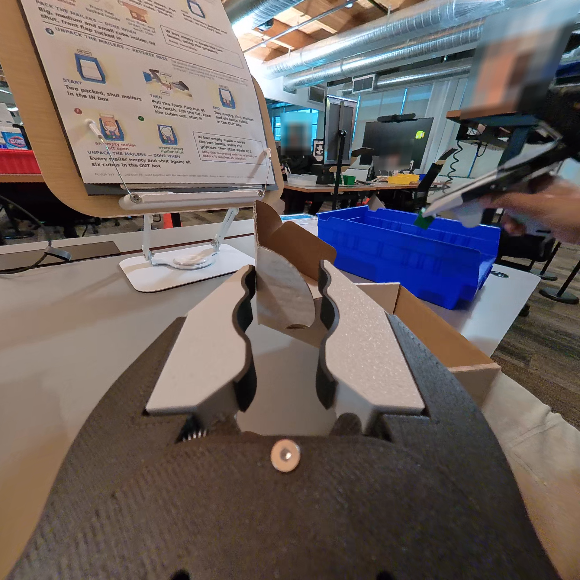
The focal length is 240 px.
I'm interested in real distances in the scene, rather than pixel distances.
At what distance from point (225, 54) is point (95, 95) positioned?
0.23 metres

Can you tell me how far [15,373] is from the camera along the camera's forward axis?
23.1 centimetres

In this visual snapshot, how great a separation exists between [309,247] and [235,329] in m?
0.21

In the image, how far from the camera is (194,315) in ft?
0.31

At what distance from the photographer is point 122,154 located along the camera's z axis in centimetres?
30.0

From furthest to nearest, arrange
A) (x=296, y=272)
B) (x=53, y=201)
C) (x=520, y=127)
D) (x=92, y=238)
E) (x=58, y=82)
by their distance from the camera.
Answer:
(x=53, y=201)
(x=520, y=127)
(x=92, y=238)
(x=58, y=82)
(x=296, y=272)

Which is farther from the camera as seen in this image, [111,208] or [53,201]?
[53,201]

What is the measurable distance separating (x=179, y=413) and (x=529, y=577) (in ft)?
0.23

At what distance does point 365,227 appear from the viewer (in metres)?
0.42

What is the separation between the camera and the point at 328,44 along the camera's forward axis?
481.8cm

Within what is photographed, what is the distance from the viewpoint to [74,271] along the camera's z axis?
0.42 meters

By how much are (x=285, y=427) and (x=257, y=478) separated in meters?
0.17

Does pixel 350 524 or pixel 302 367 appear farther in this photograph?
pixel 302 367

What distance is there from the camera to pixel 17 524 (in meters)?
0.14

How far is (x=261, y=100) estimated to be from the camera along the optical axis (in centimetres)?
44.2

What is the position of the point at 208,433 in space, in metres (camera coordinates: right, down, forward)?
(-0.022, 0.039, 0.066)

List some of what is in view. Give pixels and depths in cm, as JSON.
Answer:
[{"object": "instruction sheet", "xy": [150, 94], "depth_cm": 32.4}, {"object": "blue bin", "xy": [392, 257], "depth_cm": 41.0}, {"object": "green cube", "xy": [423, 221], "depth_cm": 41.6}]

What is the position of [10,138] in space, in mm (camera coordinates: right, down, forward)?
(-1652, -898, 1439)
